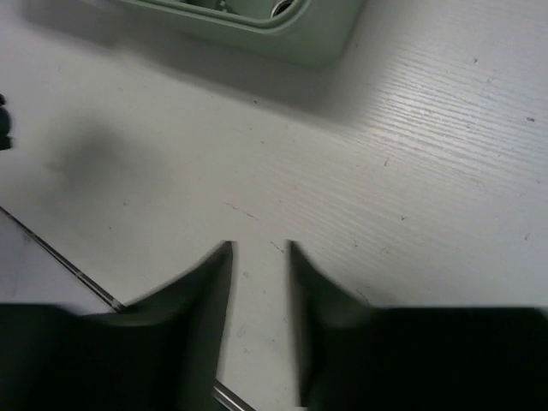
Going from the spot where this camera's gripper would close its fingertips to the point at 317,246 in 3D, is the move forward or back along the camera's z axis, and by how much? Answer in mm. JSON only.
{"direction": "forward", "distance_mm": 118}

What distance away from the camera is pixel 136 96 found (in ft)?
1.118

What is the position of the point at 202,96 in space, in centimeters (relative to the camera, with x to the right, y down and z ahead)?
(-6.6, -10.5, 30.7)

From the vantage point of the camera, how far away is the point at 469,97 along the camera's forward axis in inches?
8.70

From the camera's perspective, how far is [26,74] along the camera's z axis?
1.356ft

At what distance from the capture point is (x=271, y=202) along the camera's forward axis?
283mm

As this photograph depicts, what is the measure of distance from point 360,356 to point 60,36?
48.5 cm

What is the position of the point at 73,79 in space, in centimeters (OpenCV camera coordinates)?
(-23.0, -15.0, 37.9)

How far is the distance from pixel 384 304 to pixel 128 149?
28.6cm

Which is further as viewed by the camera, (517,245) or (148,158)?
(148,158)

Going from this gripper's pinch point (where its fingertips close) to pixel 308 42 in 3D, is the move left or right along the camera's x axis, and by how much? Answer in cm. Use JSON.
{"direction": "right", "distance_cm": 2.7}

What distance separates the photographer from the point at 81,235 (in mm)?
382

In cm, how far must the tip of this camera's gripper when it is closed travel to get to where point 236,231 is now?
15.1

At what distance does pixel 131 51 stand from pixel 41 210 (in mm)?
226

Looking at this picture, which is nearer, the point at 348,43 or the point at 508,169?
the point at 508,169

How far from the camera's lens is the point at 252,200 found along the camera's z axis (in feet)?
0.953

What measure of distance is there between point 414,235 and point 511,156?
7.8cm

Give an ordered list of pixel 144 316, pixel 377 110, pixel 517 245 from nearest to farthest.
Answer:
pixel 144 316
pixel 517 245
pixel 377 110

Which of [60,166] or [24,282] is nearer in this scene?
[60,166]

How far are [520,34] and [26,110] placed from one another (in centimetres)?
51.1

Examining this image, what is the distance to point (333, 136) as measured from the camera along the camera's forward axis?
0.260 meters

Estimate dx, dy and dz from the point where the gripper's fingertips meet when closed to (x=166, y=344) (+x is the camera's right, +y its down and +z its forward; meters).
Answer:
(-0.011, 0.005, -0.097)

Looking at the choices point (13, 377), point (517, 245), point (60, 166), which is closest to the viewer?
point (13, 377)

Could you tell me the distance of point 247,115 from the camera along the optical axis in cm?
28.9

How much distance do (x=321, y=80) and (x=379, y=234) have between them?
12.7cm

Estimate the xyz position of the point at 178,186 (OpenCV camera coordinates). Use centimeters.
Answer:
(-9.2, -2.3, 32.2)

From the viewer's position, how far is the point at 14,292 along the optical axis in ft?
1.435
